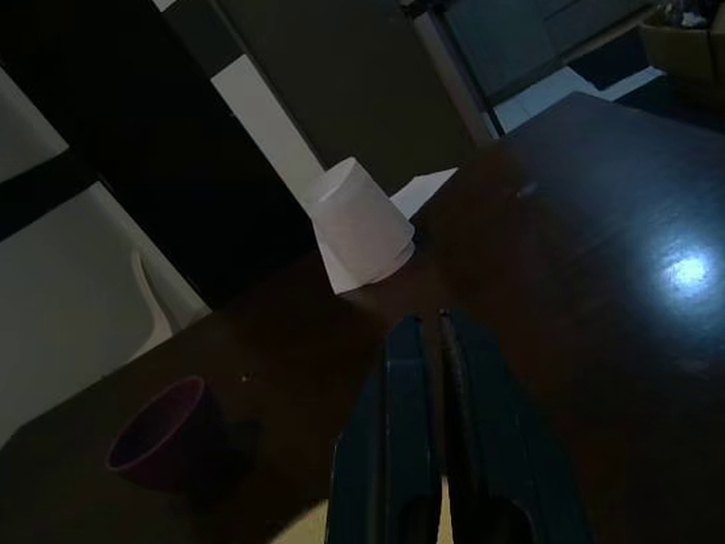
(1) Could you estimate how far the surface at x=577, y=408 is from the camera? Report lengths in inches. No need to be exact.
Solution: ~10 inches
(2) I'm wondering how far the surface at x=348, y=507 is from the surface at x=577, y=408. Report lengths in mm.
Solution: ~220 millimetres
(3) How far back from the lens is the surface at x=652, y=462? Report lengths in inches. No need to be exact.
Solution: ~8 inches
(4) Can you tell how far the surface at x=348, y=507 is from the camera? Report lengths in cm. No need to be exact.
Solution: ~7 centimetres
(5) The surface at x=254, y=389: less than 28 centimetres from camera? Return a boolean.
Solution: False
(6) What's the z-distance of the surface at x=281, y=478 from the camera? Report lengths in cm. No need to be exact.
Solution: ~35 centimetres
